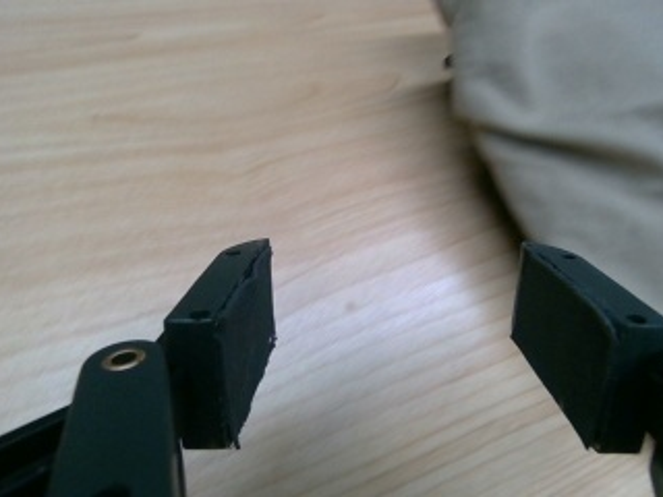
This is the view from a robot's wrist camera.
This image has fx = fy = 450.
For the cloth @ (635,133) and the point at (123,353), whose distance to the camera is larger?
cloth @ (635,133)
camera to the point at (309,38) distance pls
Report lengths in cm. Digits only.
23.6
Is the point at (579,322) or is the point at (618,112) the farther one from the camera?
point at (618,112)
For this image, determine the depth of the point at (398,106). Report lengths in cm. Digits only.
21.2
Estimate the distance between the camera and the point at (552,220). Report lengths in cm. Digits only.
15.7
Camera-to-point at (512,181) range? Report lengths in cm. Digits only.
16.3
